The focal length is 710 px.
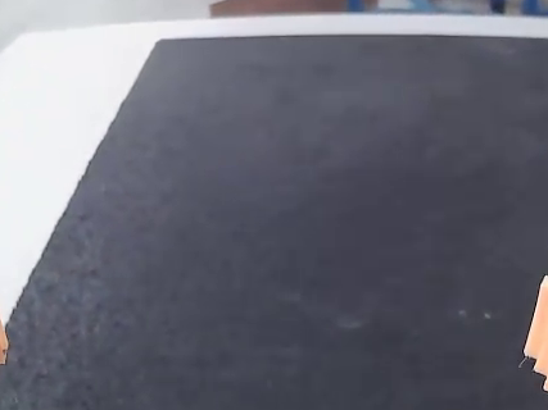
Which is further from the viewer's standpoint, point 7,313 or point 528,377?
point 7,313

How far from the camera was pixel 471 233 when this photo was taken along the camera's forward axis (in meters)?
0.50

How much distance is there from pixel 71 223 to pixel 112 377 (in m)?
0.18

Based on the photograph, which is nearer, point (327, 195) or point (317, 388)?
point (317, 388)

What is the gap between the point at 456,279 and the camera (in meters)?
0.45

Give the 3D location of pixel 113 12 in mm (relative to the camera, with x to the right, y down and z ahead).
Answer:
(-886, -1061, 3714)

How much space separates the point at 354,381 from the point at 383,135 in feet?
1.07

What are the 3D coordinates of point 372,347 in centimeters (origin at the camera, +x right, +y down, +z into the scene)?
(5.7, 8.3, 39.9)

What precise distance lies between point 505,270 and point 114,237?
280 mm

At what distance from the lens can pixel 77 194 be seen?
57.5 centimetres

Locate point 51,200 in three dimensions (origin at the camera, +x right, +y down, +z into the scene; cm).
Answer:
(-18.7, -0.3, 57.5)

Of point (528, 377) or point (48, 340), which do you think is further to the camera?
point (48, 340)

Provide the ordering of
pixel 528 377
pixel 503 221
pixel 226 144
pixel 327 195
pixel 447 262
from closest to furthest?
pixel 528 377 < pixel 447 262 < pixel 503 221 < pixel 327 195 < pixel 226 144

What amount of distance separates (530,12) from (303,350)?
260.0cm

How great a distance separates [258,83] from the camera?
0.79m

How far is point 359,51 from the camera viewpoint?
2.886 feet

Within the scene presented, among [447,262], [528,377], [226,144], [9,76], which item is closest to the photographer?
[528,377]

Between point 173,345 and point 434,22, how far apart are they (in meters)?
0.75

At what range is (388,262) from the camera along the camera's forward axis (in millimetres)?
476

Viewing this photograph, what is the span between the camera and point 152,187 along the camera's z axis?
0.58 m

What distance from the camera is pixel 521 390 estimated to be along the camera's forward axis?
35.9 centimetres

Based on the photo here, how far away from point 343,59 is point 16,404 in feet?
2.01

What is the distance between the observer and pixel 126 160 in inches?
24.76
